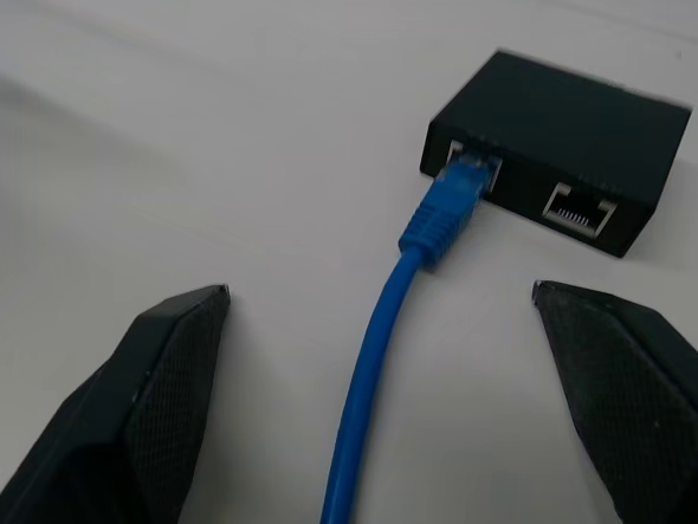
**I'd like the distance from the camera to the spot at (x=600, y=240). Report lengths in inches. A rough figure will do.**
Approximately 5 inches.

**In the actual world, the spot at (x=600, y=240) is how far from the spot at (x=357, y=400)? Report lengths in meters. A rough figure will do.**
Approximately 0.08 meters.

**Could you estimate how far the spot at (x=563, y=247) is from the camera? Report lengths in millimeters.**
Approximately 125 millimeters.

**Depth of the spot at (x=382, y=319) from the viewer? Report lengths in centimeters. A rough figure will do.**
Approximately 10 centimeters.

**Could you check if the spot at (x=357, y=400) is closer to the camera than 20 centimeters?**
Yes.

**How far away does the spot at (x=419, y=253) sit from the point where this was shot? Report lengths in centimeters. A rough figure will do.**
Approximately 11 centimeters.

